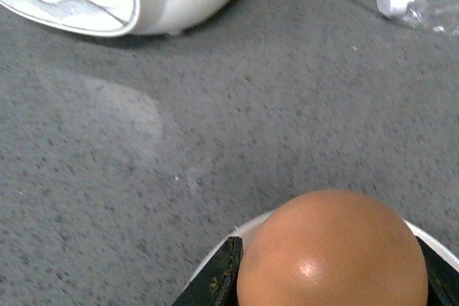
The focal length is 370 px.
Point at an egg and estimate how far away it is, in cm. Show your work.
Pixel: (334, 286)
Endpoints: (237, 287), (427, 287)
Span in the image = 427 - 237 = 190 px
True span ≈ 4.0 cm
Distance from the camera = focal length · true span / span in the image = 370 · 4.0 / 190 = 7.8 cm
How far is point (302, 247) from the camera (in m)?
0.076
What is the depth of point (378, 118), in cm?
25.9
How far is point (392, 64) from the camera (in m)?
0.299
